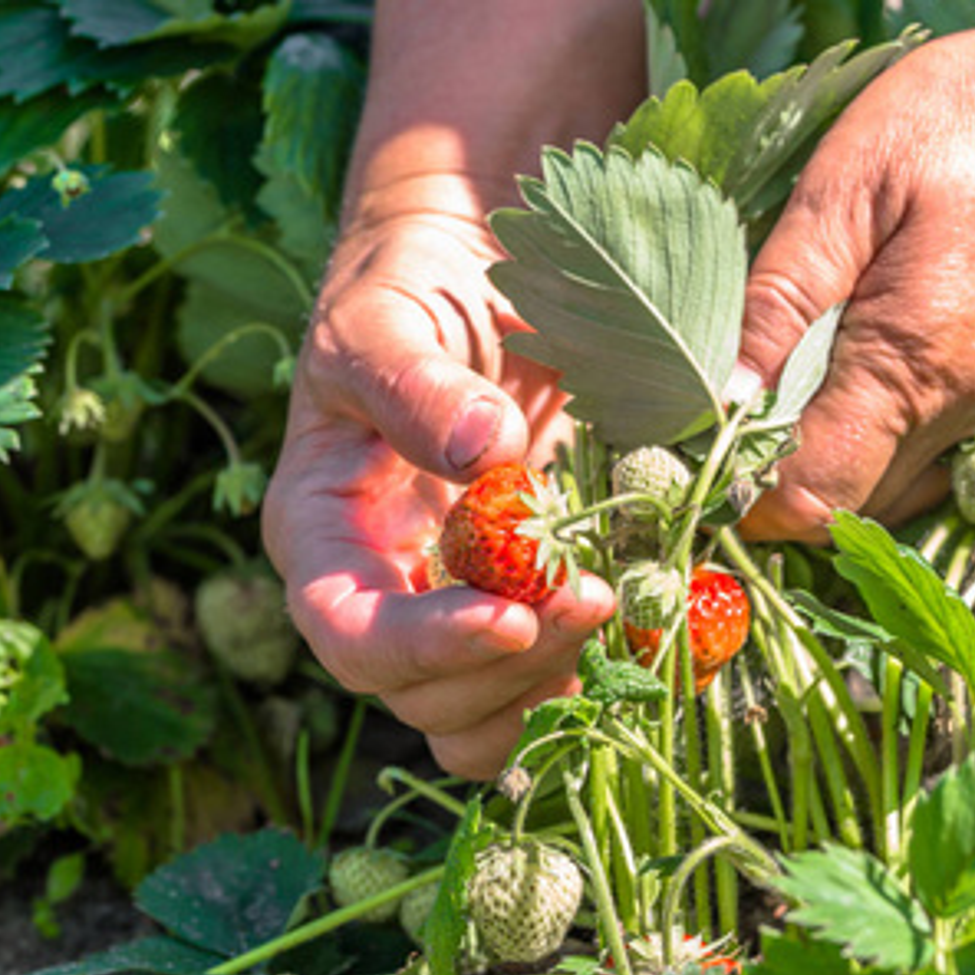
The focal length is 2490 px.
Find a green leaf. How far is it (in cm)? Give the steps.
Location: (755, 120)
Endpoints: (614, 146), (917, 41)
Span in the image = sqrt((917 - 614)**2 + (146 - 41)**2) = 321 px
Physical span ~ 7.1 cm
Distance from the camera = focal length * physical span / span in the image = 2490 * 7.1 / 321 = 55.1 cm
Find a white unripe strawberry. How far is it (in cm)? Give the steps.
Location: (522, 900)
Endpoints: (502, 960), (541, 844)
Span in the image = sqrt((541 - 502)**2 + (960 - 844)**2) = 122 px
Physical span ~ 2.4 cm
Distance from the camera = focal length * physical span / span in the image = 2490 * 2.4 / 122 = 49.0 cm
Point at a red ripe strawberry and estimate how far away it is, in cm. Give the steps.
Location: (505, 535)
Endpoints: (495, 469), (518, 601)
Span in the image = sqrt((518 - 495)**2 + (601 - 469)**2) = 134 px
Physical span ~ 2.7 cm
Distance from the camera = focal length * physical span / span in the image = 2490 * 2.7 / 134 = 50.2 cm
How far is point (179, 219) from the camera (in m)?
0.769
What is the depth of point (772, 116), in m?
0.556
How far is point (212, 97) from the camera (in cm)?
75.4
